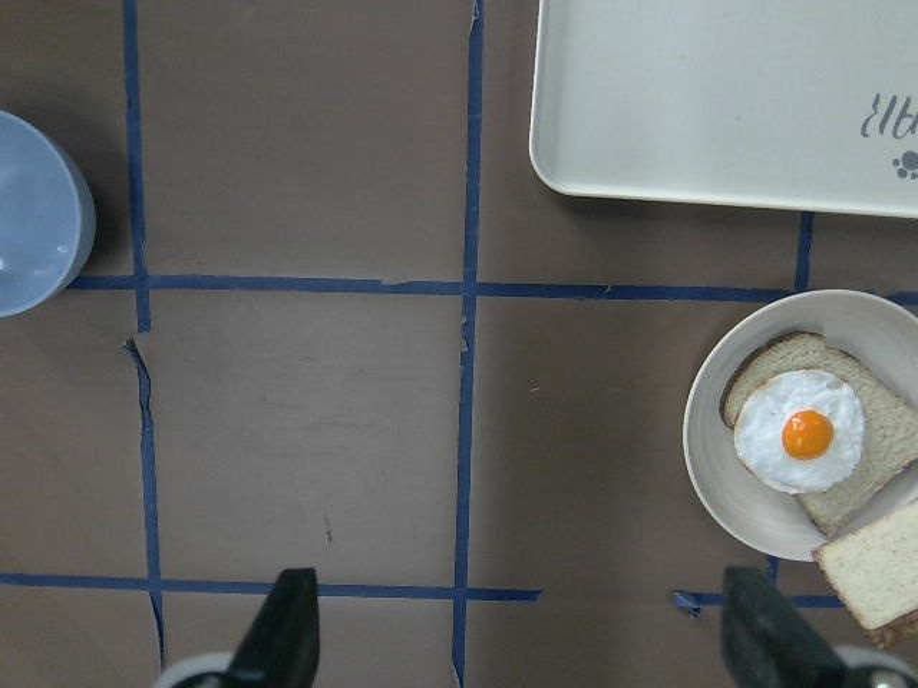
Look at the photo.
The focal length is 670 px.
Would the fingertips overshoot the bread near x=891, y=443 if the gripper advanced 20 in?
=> Yes
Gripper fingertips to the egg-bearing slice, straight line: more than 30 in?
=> No
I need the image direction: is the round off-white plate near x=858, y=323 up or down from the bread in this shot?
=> Up
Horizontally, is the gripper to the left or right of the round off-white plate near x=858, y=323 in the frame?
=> Left
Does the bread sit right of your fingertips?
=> Yes
